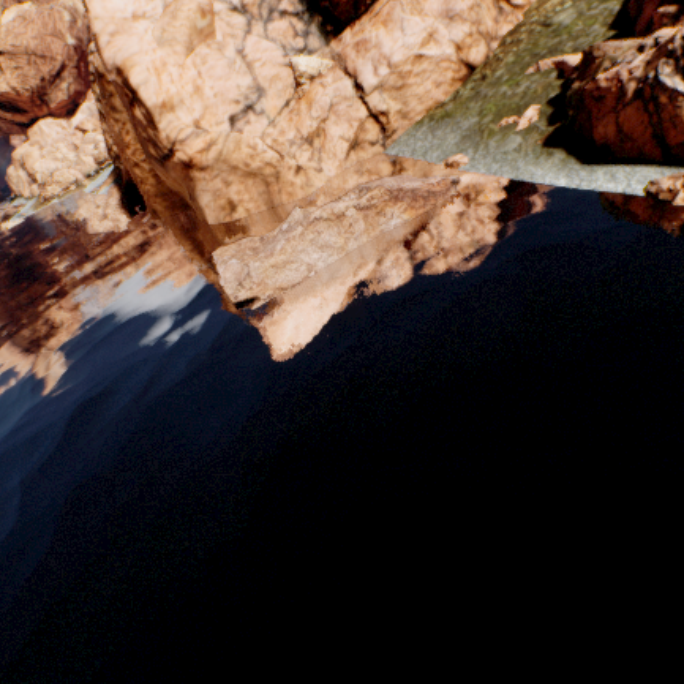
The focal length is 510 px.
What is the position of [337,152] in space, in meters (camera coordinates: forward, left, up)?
(36.03, 0.37, 13.60)

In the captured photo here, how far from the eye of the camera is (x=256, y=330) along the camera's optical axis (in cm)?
2175

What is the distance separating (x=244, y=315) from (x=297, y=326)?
381 centimetres

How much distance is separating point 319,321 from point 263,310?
3.84 m

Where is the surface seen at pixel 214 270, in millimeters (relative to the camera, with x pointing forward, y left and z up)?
(29279, 7495, 4168)

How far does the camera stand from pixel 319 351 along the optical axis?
1869 centimetres

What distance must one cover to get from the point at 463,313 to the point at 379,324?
3.08 m

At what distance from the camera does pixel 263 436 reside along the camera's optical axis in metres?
16.0

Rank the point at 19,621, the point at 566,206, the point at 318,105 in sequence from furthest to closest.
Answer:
1. the point at 318,105
2. the point at 566,206
3. the point at 19,621

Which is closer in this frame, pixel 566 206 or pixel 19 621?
pixel 19 621

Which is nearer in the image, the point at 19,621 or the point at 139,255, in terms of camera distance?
the point at 19,621

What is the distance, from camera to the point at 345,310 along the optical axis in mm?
20385

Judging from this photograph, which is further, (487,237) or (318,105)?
(318,105)

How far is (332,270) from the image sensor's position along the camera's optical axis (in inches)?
930

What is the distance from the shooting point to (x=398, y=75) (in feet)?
112

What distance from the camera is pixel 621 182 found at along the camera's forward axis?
1993 cm

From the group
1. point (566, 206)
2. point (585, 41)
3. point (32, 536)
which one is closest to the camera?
point (32, 536)

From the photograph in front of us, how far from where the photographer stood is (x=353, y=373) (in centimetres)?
1692

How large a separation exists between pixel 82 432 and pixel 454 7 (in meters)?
34.7

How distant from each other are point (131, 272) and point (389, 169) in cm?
1908

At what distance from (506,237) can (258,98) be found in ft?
91.8

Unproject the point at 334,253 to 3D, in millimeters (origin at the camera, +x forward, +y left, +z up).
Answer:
(24376, 401, 4290)

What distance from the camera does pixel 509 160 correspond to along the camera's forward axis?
82.7 feet
